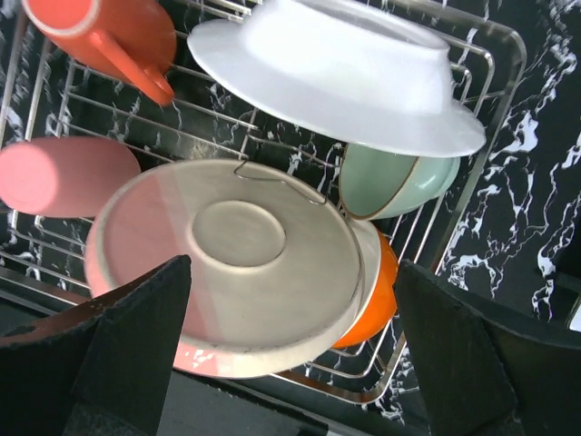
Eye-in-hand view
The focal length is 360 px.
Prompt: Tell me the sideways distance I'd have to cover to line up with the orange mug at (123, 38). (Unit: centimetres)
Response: left: 12.8cm

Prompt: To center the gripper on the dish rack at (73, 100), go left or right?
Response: left

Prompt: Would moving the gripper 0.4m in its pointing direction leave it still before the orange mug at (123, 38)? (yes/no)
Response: no

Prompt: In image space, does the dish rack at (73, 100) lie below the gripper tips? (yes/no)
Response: no

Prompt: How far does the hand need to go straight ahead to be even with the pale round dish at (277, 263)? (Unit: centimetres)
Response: 5.9cm

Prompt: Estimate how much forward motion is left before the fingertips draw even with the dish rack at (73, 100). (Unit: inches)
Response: 10.5in

